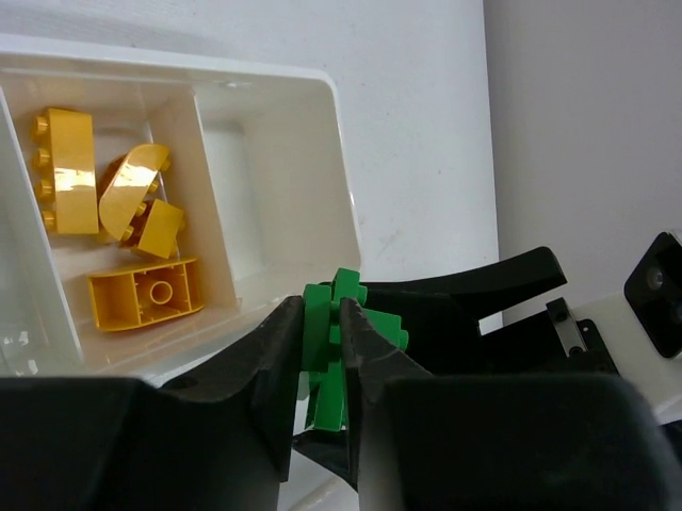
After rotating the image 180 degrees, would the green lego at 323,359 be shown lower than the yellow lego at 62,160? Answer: no
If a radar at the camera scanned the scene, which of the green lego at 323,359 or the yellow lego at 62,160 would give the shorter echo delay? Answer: the green lego
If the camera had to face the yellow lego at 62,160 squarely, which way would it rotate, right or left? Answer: left
